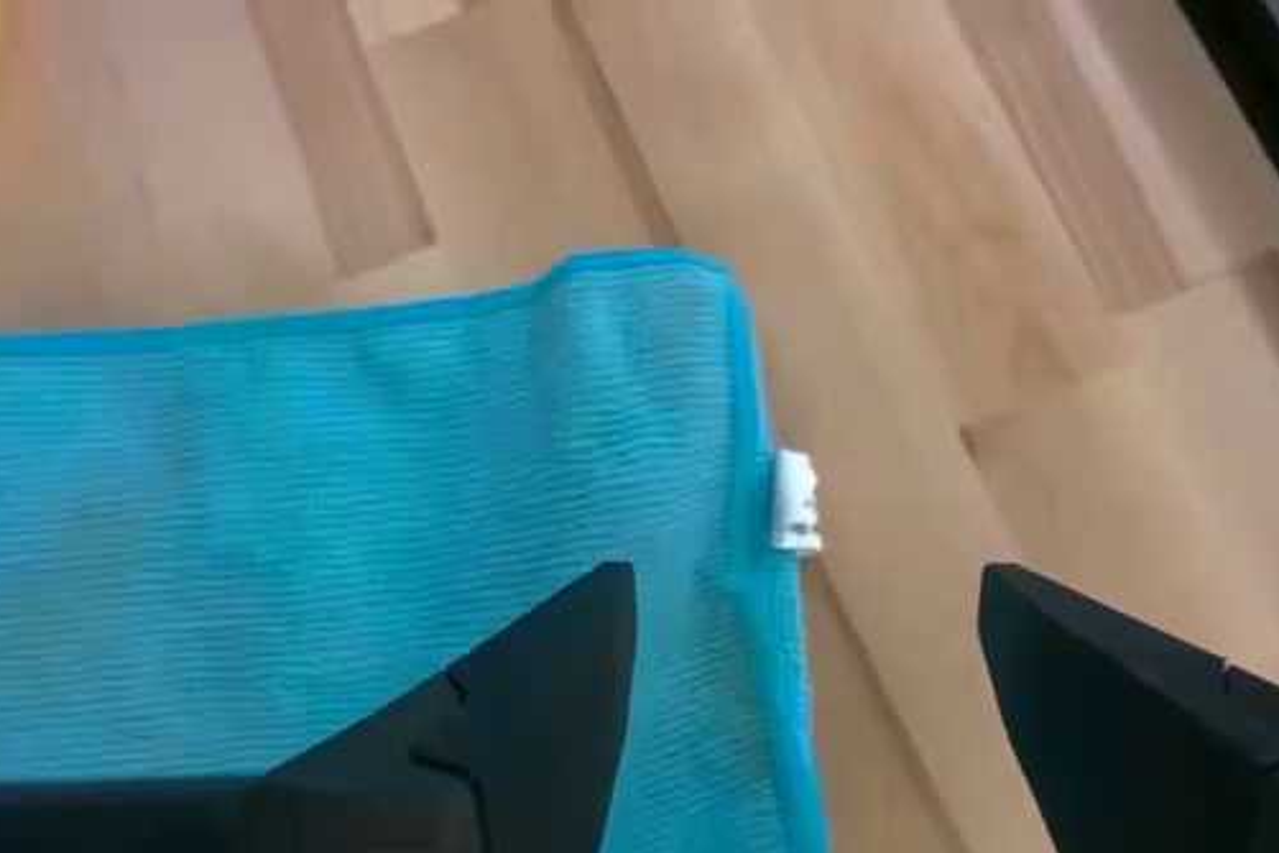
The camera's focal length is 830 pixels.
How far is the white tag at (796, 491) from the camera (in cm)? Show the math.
Real size ≈ 2.1 cm
Edges: (796, 450), (796, 555)
Apparent size = 555 − 450 = 105 px
Distance = focal length × real size / apparent size = 830 × 2.1 / 105 = 16.6 cm
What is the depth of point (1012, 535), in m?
0.177
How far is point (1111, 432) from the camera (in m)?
0.182
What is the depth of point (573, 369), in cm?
16.5
